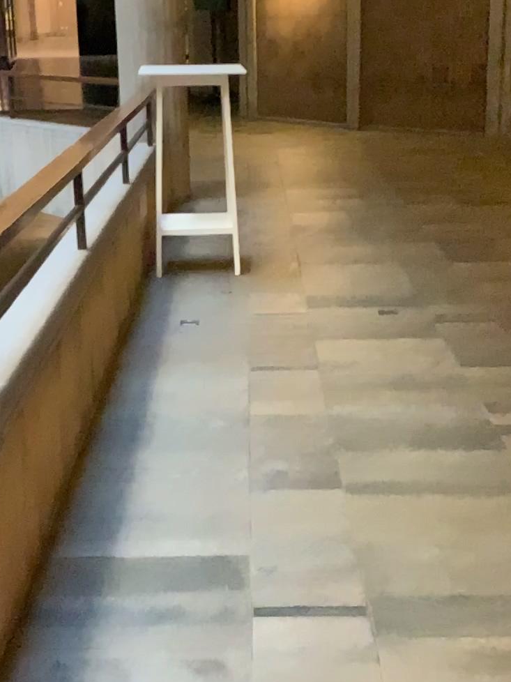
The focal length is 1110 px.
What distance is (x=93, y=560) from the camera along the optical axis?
3225mm

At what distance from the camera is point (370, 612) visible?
9.61 feet

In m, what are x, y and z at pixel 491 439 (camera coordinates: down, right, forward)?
(0.35, 0.83, 4.00)

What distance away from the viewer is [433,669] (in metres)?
2.69

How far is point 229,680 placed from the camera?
266 centimetres

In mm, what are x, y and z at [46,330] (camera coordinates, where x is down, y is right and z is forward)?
(-35, -668, 3544)

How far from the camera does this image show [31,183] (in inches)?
133

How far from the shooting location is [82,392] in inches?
160

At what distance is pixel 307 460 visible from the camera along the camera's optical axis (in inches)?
152

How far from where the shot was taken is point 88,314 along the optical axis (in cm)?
427

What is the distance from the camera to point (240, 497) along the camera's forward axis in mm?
3592

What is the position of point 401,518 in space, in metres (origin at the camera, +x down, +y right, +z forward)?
(0.54, 0.44, 3.43)
